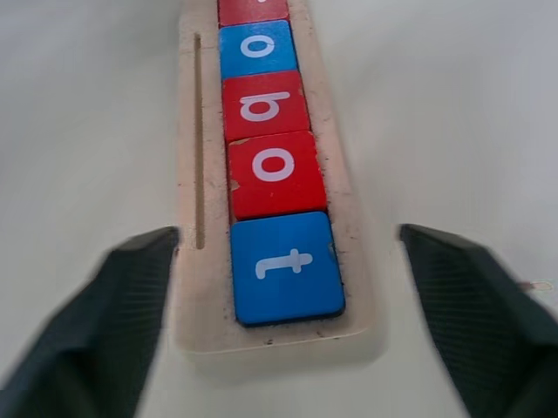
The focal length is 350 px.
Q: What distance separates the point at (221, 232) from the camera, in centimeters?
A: around 11.5 centimeters
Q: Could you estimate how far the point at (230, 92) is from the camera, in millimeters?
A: around 138 millimeters
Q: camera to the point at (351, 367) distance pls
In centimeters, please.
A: around 10.4 centimeters
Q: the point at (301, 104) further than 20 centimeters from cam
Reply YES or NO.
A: NO
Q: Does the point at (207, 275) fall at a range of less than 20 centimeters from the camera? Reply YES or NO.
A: YES
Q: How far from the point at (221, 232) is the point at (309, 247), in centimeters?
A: around 3.1 centimeters
